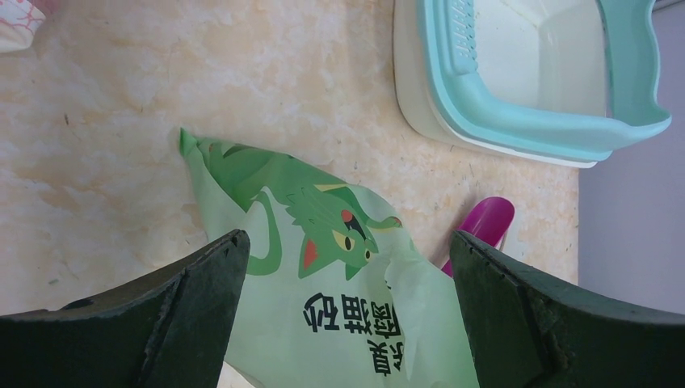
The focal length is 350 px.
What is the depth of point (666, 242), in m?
0.692
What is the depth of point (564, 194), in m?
0.733
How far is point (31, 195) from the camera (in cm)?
27.3
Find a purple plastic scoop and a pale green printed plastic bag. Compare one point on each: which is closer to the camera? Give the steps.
Purple plastic scoop: at (489, 220), depth ≈ 52.3 cm
Pale green printed plastic bag: at (348, 318), depth ≈ 23.8 cm
Comparison: 23.8 < 52.3
Closer to the camera: pale green printed plastic bag
